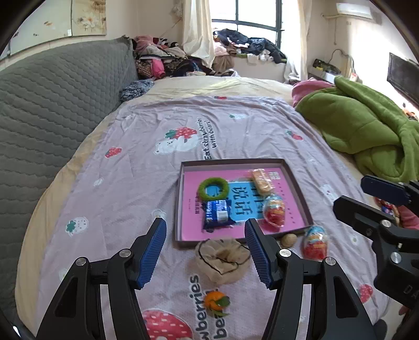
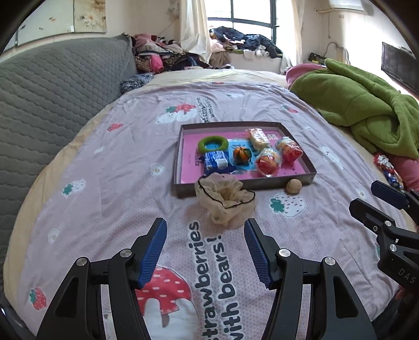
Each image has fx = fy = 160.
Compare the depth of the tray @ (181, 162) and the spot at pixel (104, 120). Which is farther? The spot at pixel (104, 120)
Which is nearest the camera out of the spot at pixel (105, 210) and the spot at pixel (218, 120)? The spot at pixel (105, 210)
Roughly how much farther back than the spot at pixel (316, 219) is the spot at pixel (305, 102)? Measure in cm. 42.3 centimeters
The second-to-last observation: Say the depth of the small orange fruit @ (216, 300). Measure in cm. 20.8 centimeters
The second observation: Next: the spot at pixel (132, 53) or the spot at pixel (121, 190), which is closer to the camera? The spot at pixel (121, 190)
